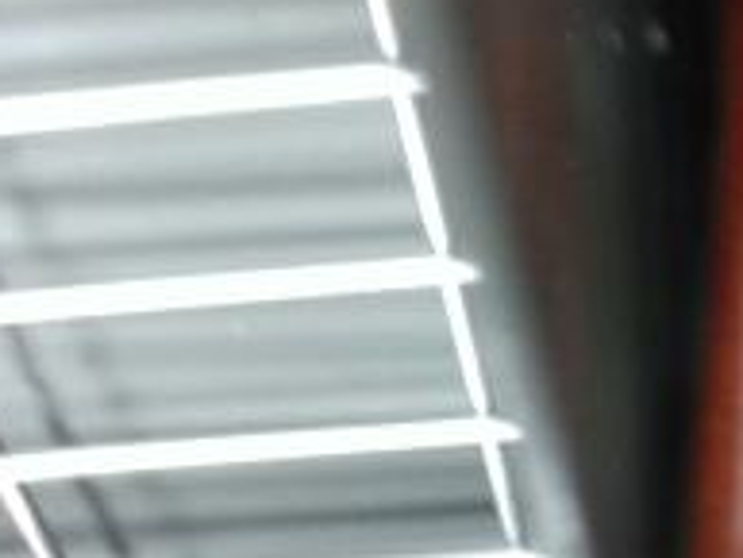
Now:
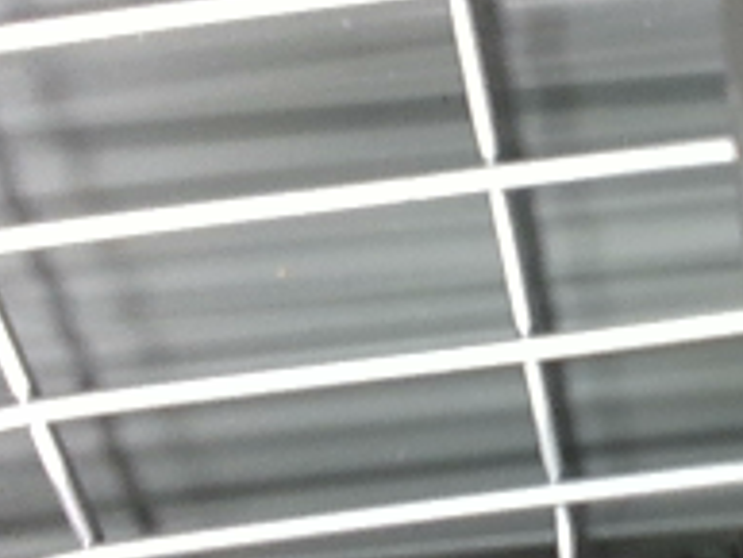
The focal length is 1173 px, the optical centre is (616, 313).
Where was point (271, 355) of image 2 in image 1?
[235, 406]
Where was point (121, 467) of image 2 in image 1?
[90, 498]
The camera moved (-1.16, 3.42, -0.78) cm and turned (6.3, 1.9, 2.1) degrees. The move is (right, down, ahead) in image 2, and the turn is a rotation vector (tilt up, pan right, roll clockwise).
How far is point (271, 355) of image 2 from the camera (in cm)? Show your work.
Match in image 1: (235, 406)
Lens distortion: small
Corrected for the turn = (235, 406) rotated by (-6.3, -1.9, -2.1) degrees = (191, 554)
Parallax in y = 554 - 355 = 199 px
Pixels from centre = 554 - 313 = 241 px
Depth = (focal length * move down - pixels from centre * move ahead) / parallax = (1173 * 3.42 - 241 * (-0.78)) / 199 = (4011.66 - (-187.98)) / 199 = 4199.64 / 199 = 21.1 cm
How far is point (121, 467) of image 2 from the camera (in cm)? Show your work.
Match in image 1: (90, 498)
Lens distortion: small
Corrected for the turn = (90, 498) rotated by (-6.3, -1.9, -2.1) degrees = (38, 658)
Parallax in y = 658 - 467 = 191 px
Pixels from centre = 658 - 313 = 345 px
Depth = (focal length * move down - pixels from centre * move ahead) / parallax = (1173 * 3.42 - 345 * (-0.78)) / 191 = (4011.66 - (-269.1)) / 191 = 4280.76 / 191 = 22.4 cm
